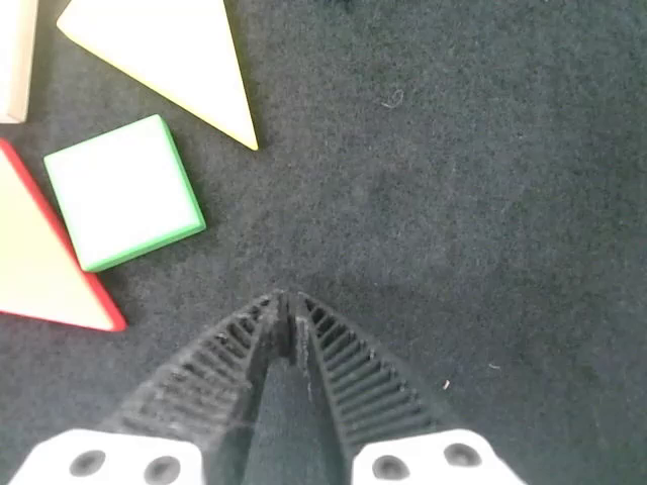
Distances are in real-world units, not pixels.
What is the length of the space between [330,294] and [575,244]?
0.241ft

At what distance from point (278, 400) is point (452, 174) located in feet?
0.273

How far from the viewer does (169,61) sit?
0.456 ft

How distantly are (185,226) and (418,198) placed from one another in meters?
0.068

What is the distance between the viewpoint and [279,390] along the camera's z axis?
13.1 centimetres

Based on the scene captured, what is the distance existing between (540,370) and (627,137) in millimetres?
74

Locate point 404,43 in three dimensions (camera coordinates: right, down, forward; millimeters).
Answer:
(26, -58, 138)

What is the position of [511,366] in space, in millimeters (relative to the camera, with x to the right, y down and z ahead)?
(56, 38, 133)

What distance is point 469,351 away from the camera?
0.133 metres

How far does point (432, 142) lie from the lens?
0.451ft

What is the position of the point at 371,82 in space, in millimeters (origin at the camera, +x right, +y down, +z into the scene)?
(16, -46, 139)

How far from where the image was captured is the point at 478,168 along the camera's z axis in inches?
5.40

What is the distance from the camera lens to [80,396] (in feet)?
0.437

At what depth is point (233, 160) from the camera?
0.138 meters

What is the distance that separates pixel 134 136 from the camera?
13.3 cm

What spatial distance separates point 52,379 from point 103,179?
6.0 cm

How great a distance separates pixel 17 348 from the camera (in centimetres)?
13.4

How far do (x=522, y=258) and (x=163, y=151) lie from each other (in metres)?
0.109
